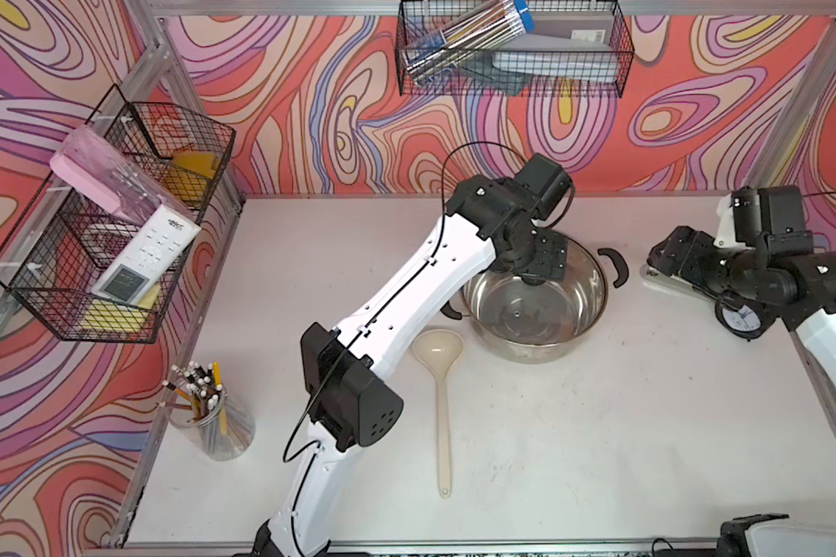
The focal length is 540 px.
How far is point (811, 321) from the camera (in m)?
0.497
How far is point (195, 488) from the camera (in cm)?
83.8
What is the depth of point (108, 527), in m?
0.832
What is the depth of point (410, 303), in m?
0.533
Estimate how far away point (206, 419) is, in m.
0.757
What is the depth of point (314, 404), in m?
0.570
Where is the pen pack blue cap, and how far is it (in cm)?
(507, 16), 79.0 cm
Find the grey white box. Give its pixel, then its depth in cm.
(562, 47), 89.6 cm
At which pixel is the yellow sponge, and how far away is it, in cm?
(112, 314), 65.2 cm
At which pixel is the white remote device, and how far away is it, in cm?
(163, 238), 69.5 cm
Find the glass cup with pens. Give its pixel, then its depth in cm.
(199, 389), 75.0 cm
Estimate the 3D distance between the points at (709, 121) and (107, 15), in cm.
110.6
